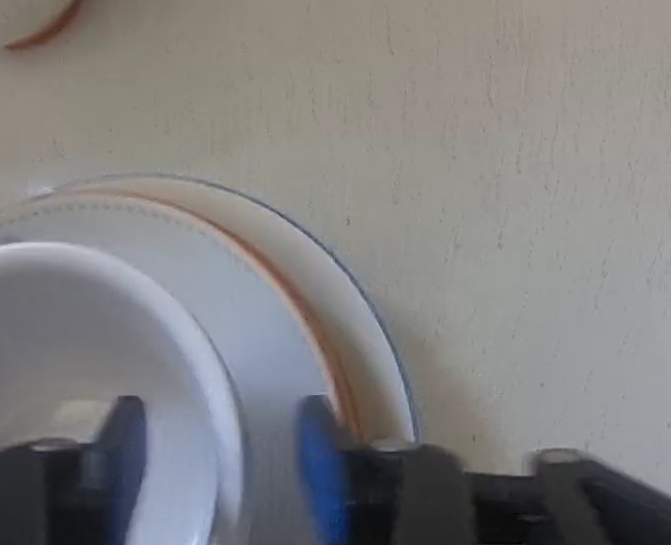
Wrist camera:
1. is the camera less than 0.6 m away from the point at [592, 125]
yes
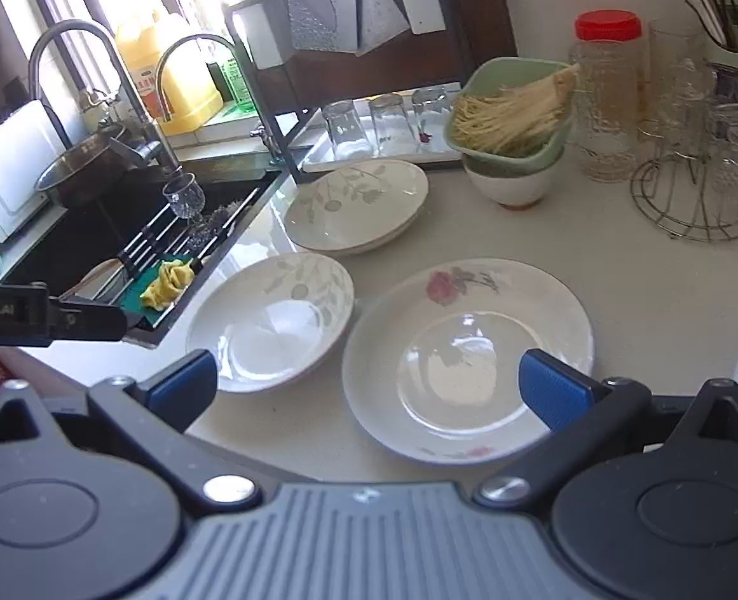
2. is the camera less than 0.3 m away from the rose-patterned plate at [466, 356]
no
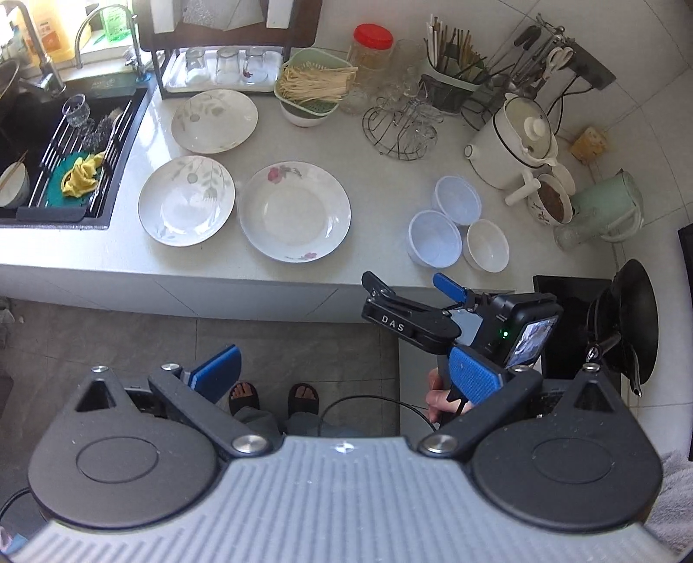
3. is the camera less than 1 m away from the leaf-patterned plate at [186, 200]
yes
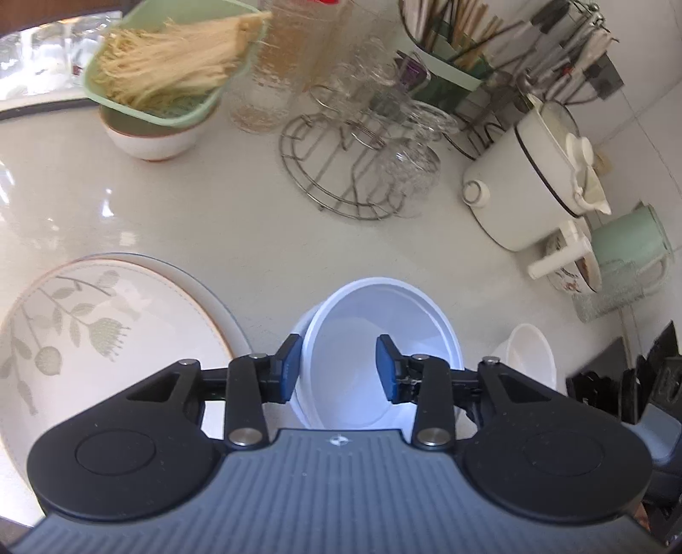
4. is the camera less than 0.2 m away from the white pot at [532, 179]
no
